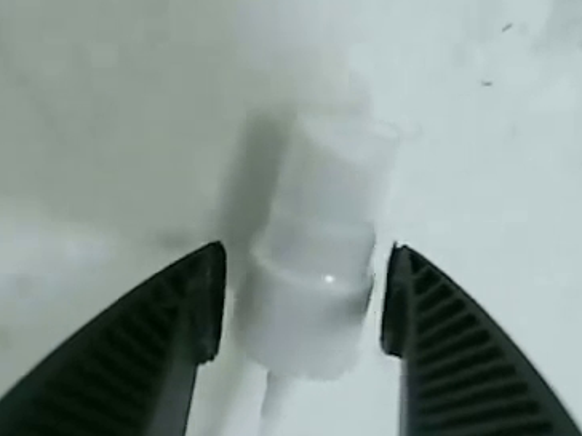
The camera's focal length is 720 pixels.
How far apart, point to point, are pixel (117, 342) and pixel (61, 134), in metres? Use a full sentence. -> The segment joining pixel (117, 342) and pixel (61, 134) has a length of 0.043 m.
Need the farther of pixel (256, 26) and pixel (27, 409) from the camera. Use a full sentence. -> Checking pixel (256, 26) against pixel (27, 409), the farther from the camera turns out to be pixel (256, 26).
Please tell me the depth of pixel (394, 58) as seen from the camera. Report lengths in metres. Use a full sentence. -> Seen from the camera, pixel (394, 58) lies at a depth of 0.132 m.
